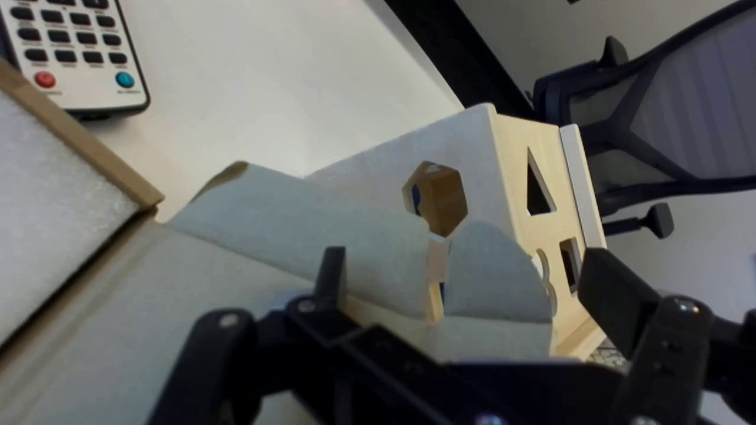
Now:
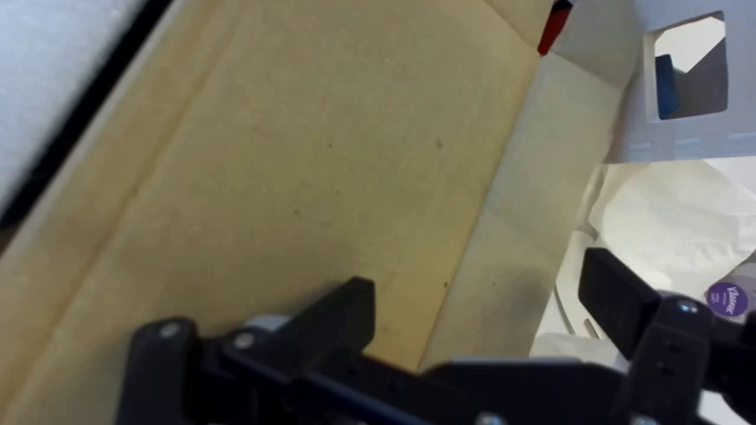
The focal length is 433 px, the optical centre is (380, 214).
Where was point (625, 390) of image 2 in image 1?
on the gripper
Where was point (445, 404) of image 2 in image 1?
on the gripper
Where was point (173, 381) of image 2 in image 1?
on the gripper
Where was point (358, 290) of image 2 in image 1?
moved
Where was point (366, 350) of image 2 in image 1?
on the gripper
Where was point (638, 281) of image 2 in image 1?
on the gripper
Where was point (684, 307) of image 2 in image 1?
on the gripper
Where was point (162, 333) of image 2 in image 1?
on the gripper
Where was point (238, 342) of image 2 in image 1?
on the gripper
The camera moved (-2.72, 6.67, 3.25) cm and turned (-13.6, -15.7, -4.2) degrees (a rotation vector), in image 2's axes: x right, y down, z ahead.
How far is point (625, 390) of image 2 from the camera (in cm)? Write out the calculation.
Same point in image 1: it moves with the camera, so can't triangulate
Depth by eye ≈ 7.8 cm
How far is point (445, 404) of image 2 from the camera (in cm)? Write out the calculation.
Same point in image 1: it moves with the camera, so can't triangulate
Depth by eye ≈ 7.4 cm
